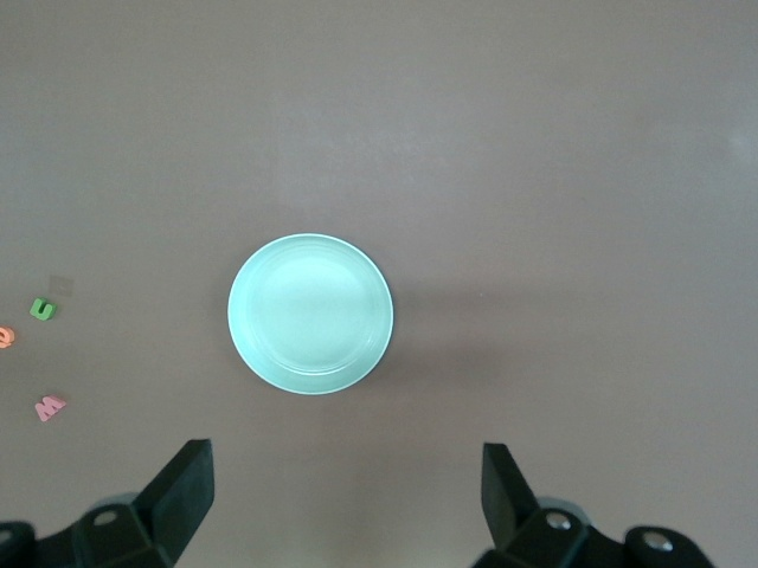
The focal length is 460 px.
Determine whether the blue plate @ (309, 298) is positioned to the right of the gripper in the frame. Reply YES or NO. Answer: NO
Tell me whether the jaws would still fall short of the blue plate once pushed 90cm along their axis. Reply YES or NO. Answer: NO
